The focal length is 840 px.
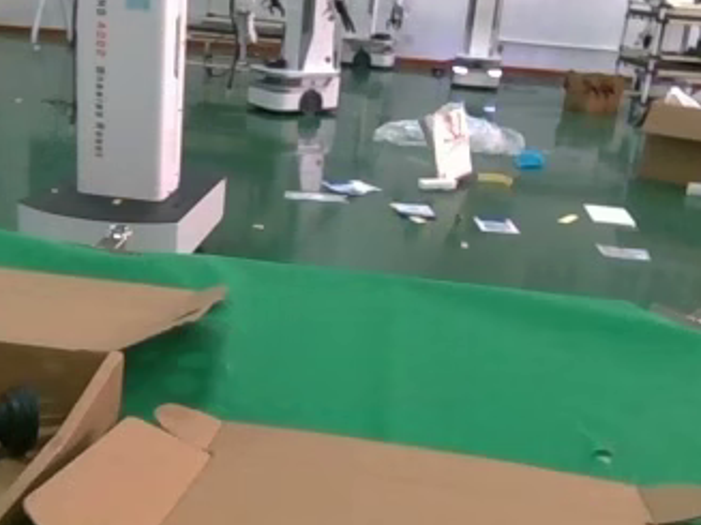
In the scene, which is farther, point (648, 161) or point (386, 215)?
point (648, 161)

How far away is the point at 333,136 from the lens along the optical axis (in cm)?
486.7

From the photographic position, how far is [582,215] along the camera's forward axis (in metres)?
3.83

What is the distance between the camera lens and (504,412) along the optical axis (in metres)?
0.57

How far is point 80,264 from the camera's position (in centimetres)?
75.3

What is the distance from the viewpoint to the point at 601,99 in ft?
20.46

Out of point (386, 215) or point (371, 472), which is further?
point (386, 215)

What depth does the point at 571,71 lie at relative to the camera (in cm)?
649.5

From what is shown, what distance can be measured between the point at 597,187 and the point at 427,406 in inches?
154.98

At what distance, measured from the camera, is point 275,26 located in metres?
5.58

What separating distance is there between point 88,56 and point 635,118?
14.482 feet

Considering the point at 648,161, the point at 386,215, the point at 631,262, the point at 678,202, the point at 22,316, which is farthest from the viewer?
the point at 648,161

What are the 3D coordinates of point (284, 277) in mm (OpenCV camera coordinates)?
(-61, 14, 755)

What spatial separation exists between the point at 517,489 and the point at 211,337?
267 millimetres

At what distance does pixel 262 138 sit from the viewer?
15.240 ft

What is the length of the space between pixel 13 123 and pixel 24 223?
8.675 feet

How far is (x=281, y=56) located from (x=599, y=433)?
4.82 meters

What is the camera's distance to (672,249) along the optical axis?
3.48 metres

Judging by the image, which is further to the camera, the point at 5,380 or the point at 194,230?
the point at 194,230

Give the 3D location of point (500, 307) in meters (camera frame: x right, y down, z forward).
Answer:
(0.126, 0.039, 0.738)

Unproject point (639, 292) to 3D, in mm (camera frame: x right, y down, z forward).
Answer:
(982, 104, 3008)

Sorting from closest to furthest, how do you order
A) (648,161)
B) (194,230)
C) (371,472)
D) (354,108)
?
(371,472)
(194,230)
(648,161)
(354,108)

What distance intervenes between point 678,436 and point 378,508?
0.827 feet
